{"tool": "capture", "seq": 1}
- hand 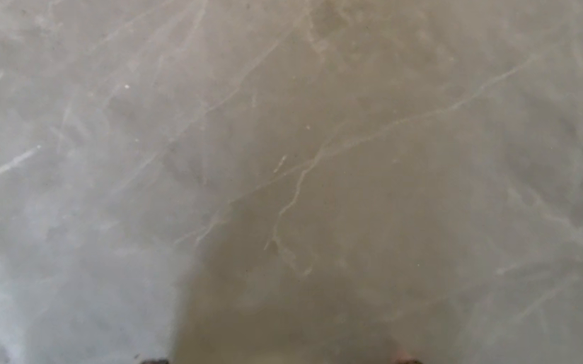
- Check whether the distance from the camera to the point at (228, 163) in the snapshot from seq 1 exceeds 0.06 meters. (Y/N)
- Y
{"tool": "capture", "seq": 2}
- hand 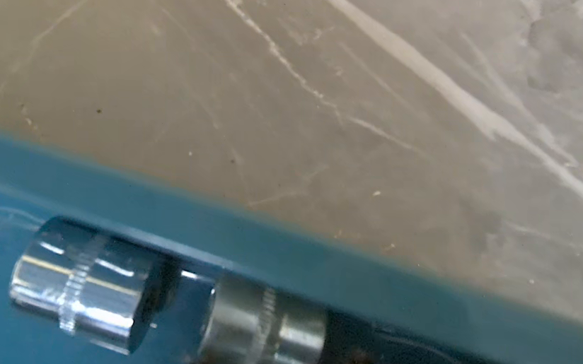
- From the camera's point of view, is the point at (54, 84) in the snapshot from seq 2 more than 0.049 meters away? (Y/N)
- Y
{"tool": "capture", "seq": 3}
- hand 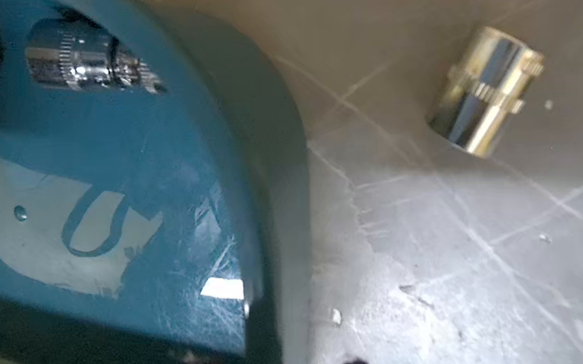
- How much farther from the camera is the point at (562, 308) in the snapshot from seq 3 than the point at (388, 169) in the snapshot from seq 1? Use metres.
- 0.034 meters
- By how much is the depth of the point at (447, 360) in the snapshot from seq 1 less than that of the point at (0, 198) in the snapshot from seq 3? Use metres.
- 0.076 meters
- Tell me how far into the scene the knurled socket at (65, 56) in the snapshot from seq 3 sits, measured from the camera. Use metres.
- 0.135 meters
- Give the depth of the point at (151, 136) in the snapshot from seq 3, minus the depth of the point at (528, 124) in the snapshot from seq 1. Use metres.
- 0.054 meters
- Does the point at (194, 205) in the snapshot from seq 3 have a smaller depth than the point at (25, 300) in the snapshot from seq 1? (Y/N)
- N
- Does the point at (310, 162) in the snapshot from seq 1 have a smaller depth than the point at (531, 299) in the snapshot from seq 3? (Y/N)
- Y
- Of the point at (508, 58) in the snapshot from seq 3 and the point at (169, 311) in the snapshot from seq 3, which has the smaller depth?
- The point at (508, 58) in the snapshot from seq 3
